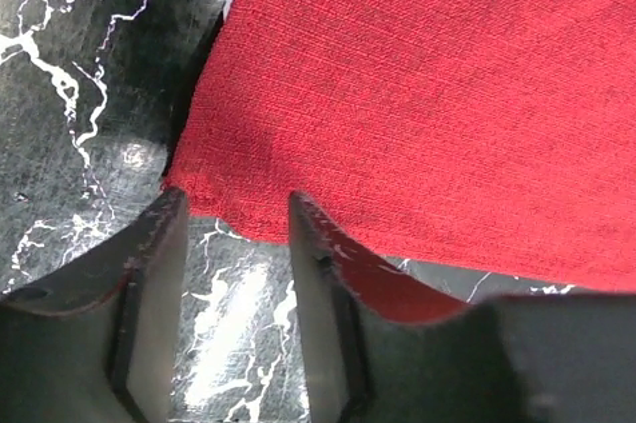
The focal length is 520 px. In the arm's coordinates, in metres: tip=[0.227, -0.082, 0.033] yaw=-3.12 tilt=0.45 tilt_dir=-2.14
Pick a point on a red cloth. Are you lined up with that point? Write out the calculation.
Red cloth: pixel (442, 54)
Spot straight below the gripper: (225, 167)
Offset right in the image ≈ 0.076 m
Offset up in the image ≈ 0.031 m
Image right, in the arm's axes = (cos(yaw), sin(yaw)) = (cos(-3.12), sin(-3.12)) = (-1.000, -0.022)
Image up, in the arm's axes = (-sin(yaw), cos(yaw)) = (0.022, -1.000)
Move = offset right × image right + offset up × image up = 0.076 × (-1.000, -0.022) + 0.031 × (0.022, -1.000) = (-0.075, -0.033) m
New position = tip + move = (0.227, -0.082) + (-0.075, -0.033) = (0.152, -0.115) m
Length of the move = √((-0.075)² + (-0.033)²) = 0.082 m
Lined up (within 0.02 m)? 0.082 ≥ 0.02, so no
